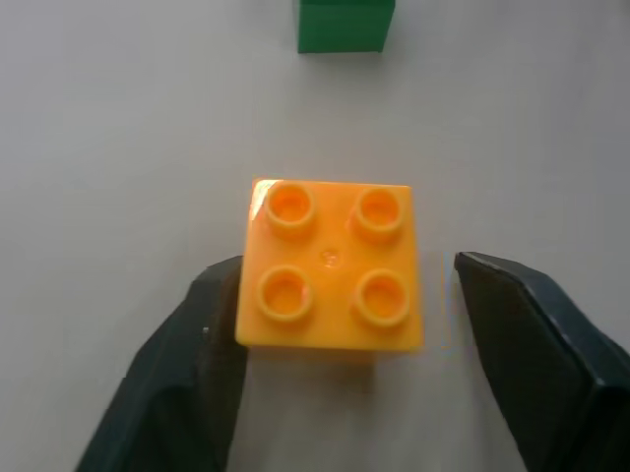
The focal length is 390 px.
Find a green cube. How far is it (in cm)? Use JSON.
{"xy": [331, 25], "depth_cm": 12.4}
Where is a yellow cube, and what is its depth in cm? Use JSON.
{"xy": [329, 279], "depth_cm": 7.7}
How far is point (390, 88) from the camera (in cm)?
13.2
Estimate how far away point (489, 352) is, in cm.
8.3
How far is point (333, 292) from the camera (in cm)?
7.6
